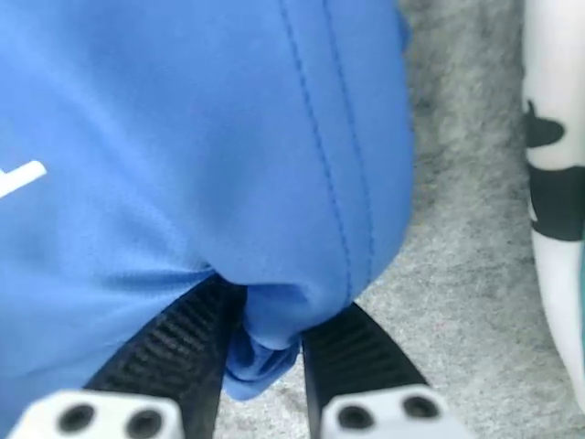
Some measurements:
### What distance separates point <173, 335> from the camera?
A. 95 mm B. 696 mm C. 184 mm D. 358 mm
A.

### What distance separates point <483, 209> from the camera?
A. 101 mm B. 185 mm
A.

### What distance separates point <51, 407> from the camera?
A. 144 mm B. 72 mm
B.

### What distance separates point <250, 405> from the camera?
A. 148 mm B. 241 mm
A.

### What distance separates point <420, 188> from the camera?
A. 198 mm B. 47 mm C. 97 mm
C.

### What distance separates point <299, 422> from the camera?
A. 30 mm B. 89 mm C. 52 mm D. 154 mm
D.

